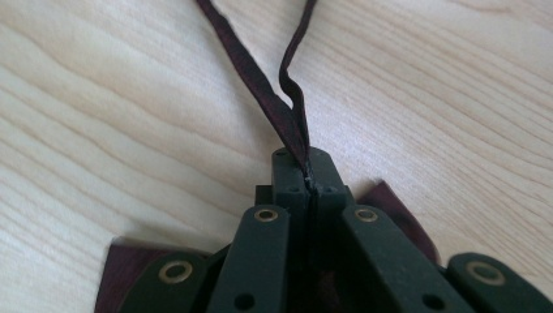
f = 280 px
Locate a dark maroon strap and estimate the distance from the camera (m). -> (274, 111), 0.09 m
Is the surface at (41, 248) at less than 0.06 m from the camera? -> No.
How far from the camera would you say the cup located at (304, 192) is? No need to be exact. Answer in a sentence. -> I can't spot any cup.
